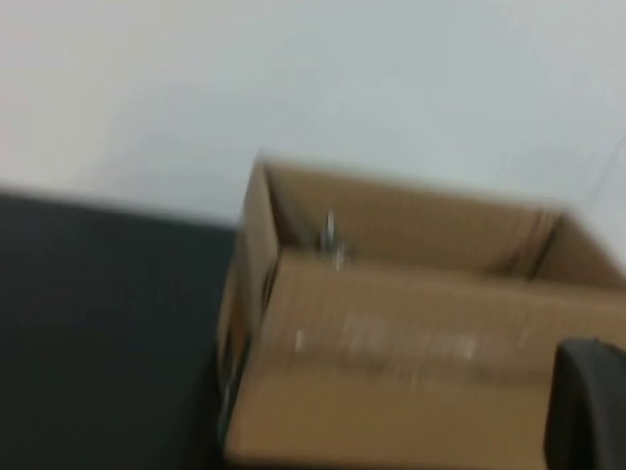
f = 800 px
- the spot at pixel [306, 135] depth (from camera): 0.60m
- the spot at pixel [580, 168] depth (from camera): 0.65m
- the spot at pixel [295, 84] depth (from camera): 0.57m
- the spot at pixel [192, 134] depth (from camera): 0.58m
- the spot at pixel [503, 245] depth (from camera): 0.48m
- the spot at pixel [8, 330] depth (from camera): 0.43m
